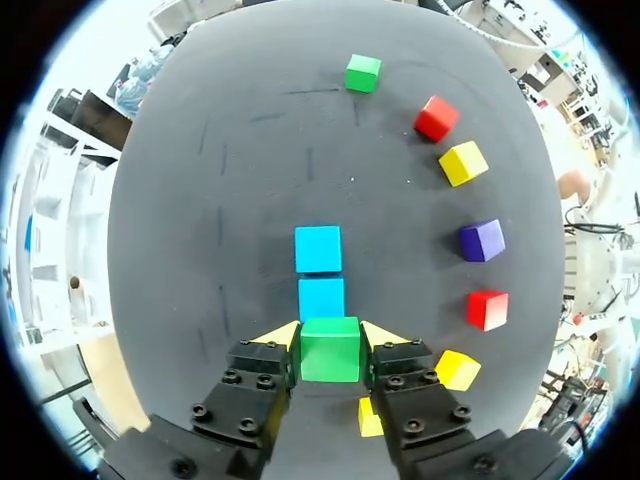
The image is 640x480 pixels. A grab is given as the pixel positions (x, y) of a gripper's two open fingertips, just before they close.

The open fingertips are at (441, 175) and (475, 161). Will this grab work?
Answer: Yes

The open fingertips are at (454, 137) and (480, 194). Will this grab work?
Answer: Yes

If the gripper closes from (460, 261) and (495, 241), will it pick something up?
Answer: Yes

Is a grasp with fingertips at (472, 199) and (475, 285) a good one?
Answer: Yes

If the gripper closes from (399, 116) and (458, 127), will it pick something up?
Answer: Yes

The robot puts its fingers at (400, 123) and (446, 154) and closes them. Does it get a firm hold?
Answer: No

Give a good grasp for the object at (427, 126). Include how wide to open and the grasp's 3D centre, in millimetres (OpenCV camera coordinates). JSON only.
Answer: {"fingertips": [[410, 108], [453, 139]], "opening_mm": 53, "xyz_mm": [103, -121, 167]}

